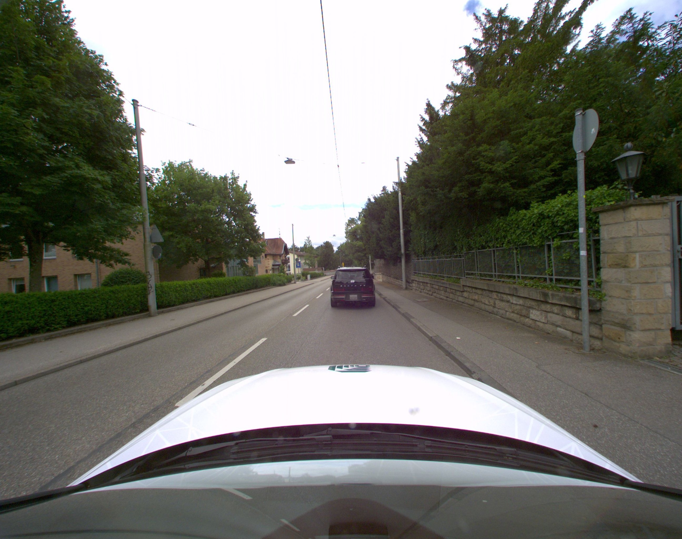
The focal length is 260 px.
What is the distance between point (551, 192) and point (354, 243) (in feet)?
147

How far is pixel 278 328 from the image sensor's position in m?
7.07

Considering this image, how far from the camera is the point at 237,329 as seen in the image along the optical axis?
7.52 m

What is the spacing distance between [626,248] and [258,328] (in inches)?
299

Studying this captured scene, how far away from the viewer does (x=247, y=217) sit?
21.9 metres

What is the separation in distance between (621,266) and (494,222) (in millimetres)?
3107

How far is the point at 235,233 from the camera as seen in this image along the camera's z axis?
21.1 meters

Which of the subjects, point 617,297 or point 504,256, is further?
point 504,256

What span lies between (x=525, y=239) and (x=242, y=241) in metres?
21.7

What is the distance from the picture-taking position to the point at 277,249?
65.2m

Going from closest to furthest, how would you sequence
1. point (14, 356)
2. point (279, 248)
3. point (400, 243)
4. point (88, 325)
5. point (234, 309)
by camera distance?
point (14, 356)
point (88, 325)
point (234, 309)
point (400, 243)
point (279, 248)

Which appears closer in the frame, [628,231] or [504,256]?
[628,231]

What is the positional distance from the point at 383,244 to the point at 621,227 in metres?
16.1

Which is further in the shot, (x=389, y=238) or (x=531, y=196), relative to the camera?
(x=389, y=238)

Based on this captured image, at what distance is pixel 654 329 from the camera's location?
3.45 meters

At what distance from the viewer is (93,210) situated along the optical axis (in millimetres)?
10127

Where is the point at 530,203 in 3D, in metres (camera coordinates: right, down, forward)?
(4.19, -1.46, 5.80)

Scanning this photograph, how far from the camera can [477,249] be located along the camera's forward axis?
7607 mm

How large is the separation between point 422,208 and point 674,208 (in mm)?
5661

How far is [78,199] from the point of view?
8.06 metres

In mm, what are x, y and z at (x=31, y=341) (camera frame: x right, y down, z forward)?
(-8408, 1942, 6835)

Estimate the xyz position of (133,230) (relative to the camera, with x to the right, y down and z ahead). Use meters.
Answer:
(-8.45, -1.49, 10.17)

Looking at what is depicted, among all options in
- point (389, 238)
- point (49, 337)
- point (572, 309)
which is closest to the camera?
point (572, 309)
